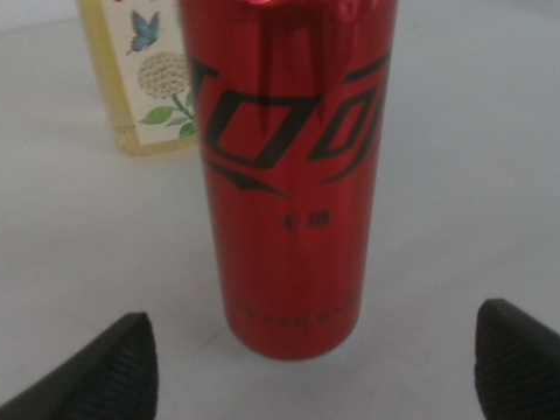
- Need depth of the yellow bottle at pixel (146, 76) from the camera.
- The scene depth at the yellow bottle at pixel (146, 76) is 284 mm.
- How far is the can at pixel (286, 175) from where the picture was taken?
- In this image, the depth of the can at pixel (286, 175) is roughly 148 mm.
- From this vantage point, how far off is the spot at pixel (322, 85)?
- Relative to the camera, the spot at pixel (322, 85) sits at a depth of 135 mm.
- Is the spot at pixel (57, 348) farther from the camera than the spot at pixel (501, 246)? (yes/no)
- no
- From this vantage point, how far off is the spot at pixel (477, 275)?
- The scene depth at the spot at pixel (477, 275) is 232 mm.
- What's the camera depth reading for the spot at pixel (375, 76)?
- The depth of the spot at pixel (375, 76) is 191 mm.
